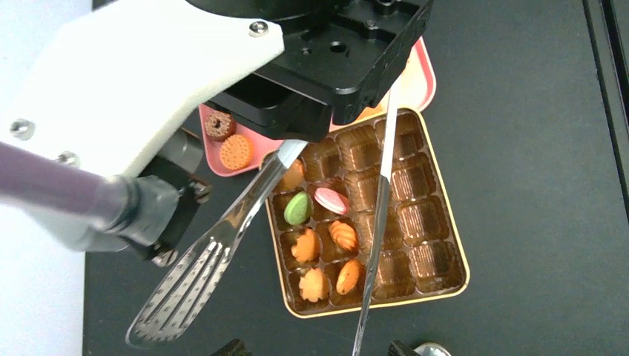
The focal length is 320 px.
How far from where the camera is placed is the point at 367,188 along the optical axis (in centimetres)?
35.9

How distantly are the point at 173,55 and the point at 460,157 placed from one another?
31.9 centimetres

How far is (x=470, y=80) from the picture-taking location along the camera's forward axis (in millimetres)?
342

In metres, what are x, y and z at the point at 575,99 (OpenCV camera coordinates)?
(0.248, -0.077, 0.306)

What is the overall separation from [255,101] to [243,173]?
337mm

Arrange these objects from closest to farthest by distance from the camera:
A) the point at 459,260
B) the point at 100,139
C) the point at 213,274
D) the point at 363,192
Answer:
the point at 100,139 < the point at 213,274 < the point at 459,260 < the point at 363,192

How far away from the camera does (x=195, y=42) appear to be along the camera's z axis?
8.0 centimetres

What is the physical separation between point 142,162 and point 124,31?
3.6cm

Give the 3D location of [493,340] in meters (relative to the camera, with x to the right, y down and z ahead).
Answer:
(0.171, 0.155, 0.310)

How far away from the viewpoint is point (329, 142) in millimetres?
361

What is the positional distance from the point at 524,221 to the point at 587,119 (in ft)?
0.366

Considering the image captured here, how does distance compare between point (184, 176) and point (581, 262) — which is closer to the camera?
point (184, 176)

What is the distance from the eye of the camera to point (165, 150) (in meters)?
0.083

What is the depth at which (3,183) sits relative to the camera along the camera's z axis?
0.052 metres

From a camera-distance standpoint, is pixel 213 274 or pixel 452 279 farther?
pixel 452 279

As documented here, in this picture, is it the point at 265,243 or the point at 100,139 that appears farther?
the point at 265,243

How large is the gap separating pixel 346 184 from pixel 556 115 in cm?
21.7

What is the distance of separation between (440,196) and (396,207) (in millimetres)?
63

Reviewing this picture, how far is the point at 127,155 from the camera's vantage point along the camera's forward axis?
0.229 ft

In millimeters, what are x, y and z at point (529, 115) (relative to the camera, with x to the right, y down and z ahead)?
(211, -65, 318)

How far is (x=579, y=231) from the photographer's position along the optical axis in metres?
0.294

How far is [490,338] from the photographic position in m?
0.311

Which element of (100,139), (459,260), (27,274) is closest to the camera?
(100,139)
